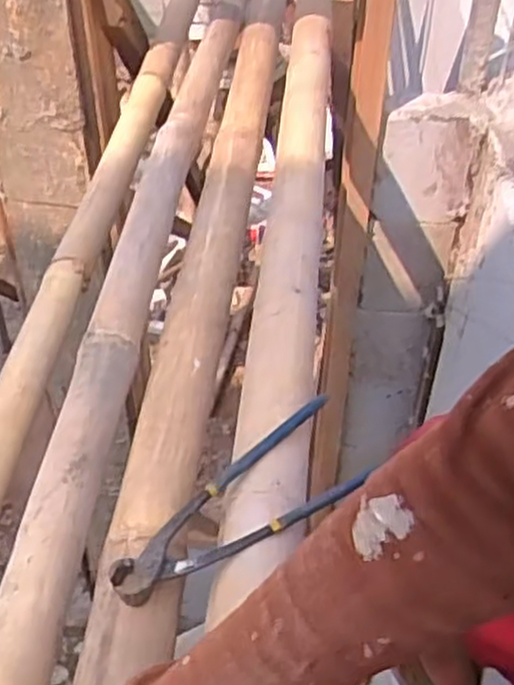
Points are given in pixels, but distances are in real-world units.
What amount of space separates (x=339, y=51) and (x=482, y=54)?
0.233 metres

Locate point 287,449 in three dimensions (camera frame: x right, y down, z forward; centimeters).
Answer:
(2.4, 8.4, 62.6)

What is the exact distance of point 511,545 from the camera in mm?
375

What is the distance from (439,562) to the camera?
37.9cm

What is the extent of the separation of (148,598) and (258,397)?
0.627ft

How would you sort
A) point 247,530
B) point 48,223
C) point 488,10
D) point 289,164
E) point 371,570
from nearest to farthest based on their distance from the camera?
1. point 371,570
2. point 247,530
3. point 289,164
4. point 488,10
5. point 48,223

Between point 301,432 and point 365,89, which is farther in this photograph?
point 365,89

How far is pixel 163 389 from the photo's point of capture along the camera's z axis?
71.0cm

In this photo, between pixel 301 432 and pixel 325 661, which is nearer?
pixel 325 661

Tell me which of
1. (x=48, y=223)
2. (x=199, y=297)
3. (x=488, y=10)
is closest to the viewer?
(x=199, y=297)

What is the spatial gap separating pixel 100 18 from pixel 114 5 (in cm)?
3.0

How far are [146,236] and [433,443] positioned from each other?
0.555m

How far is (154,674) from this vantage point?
438 millimetres

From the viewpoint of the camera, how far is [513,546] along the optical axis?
1.230 ft

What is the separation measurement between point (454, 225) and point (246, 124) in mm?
475

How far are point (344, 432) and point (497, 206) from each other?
31.41 inches

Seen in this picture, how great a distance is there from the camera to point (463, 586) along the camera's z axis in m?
0.386

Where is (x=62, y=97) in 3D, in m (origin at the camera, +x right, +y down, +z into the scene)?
(-0.306, -0.386, 1.249)

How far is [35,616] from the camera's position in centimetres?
54.2

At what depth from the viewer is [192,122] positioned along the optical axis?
1042mm

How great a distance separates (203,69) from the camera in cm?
117.9

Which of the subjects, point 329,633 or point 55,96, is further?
point 55,96

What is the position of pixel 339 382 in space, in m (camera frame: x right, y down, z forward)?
(0.174, 0.086, 1.700)
